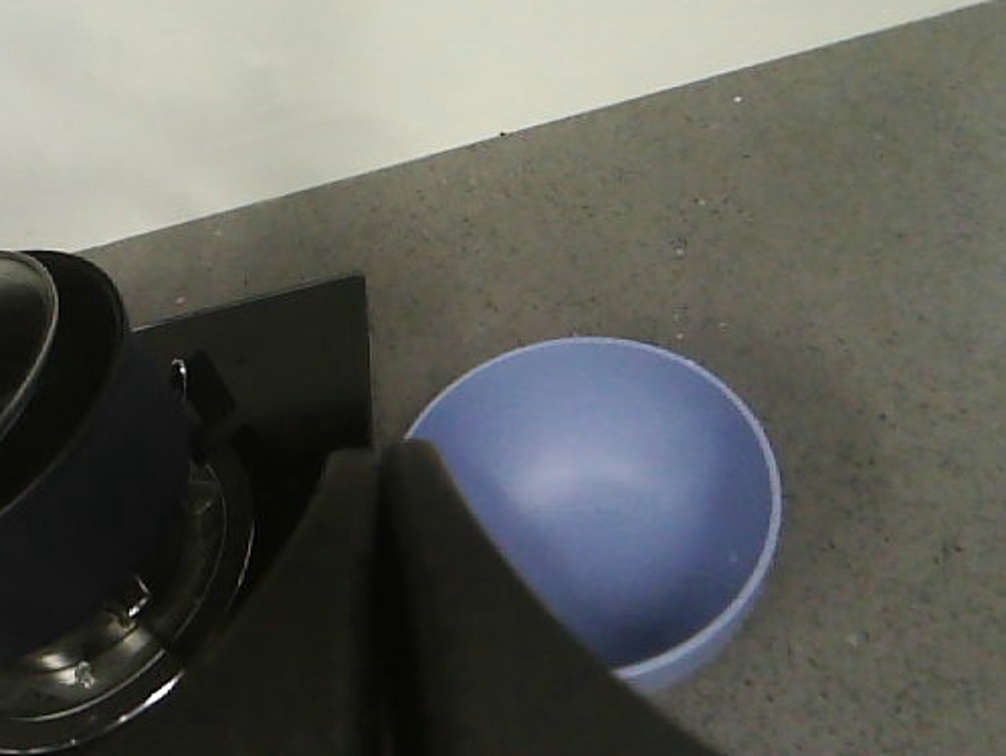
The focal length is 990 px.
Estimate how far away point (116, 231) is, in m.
0.70
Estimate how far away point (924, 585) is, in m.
0.39
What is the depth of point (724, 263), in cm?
53.0
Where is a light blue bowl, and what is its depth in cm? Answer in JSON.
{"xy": [621, 478], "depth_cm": 44.1}
